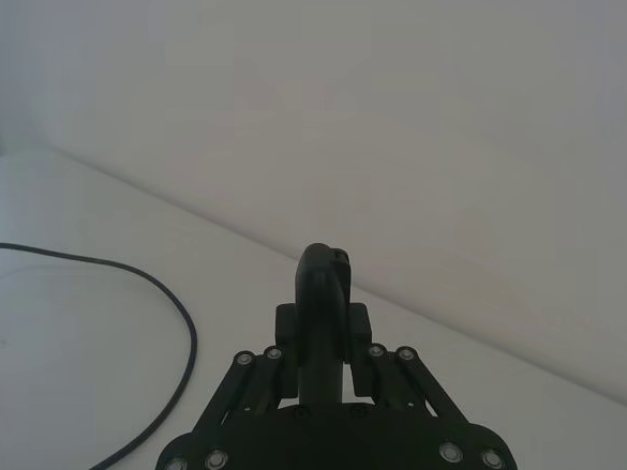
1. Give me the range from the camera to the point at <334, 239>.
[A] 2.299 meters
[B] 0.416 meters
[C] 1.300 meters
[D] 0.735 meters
B
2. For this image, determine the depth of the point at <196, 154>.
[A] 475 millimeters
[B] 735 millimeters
A
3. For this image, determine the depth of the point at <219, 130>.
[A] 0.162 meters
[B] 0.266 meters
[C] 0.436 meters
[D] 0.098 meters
C
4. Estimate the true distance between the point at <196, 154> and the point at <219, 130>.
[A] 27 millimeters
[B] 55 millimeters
B
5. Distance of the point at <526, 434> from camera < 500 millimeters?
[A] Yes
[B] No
A
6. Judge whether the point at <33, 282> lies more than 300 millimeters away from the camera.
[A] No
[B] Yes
B
